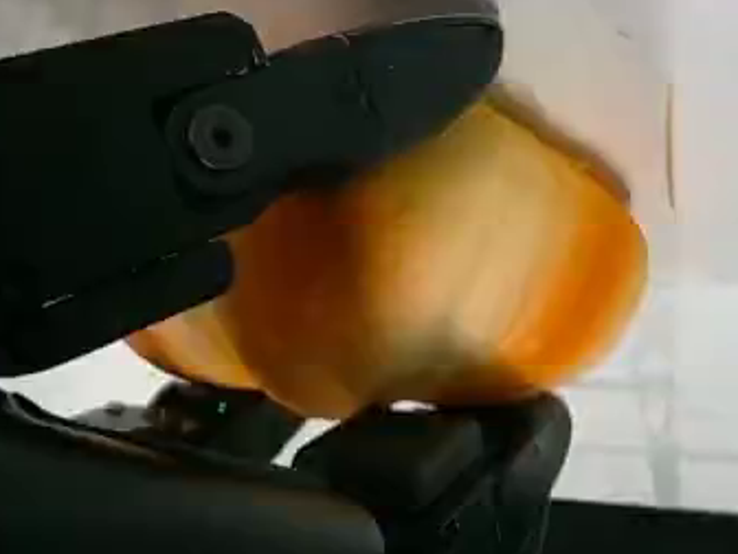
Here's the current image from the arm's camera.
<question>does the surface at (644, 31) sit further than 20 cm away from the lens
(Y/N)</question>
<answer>N</answer>
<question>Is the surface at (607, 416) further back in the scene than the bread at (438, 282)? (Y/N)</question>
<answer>Y</answer>
